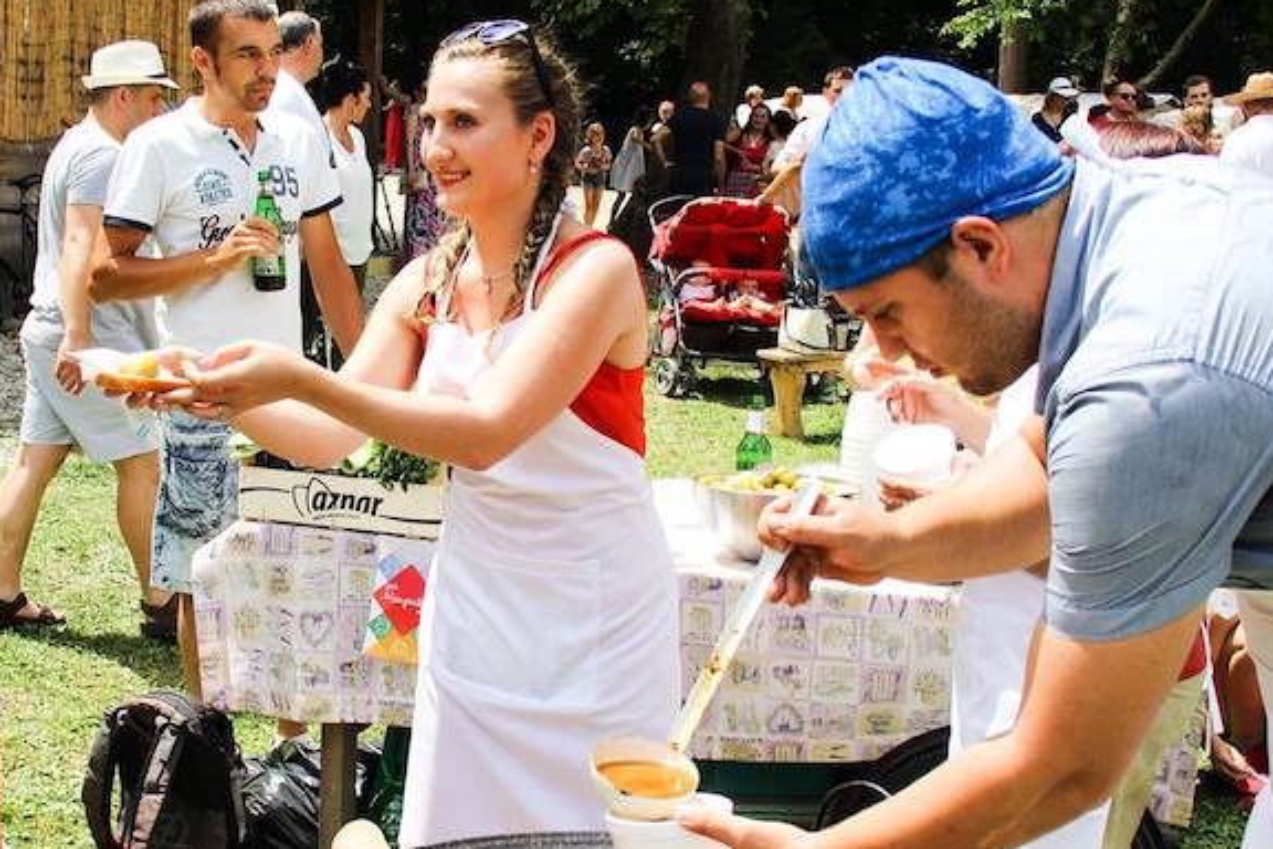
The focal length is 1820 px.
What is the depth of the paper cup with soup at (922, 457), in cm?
319.7
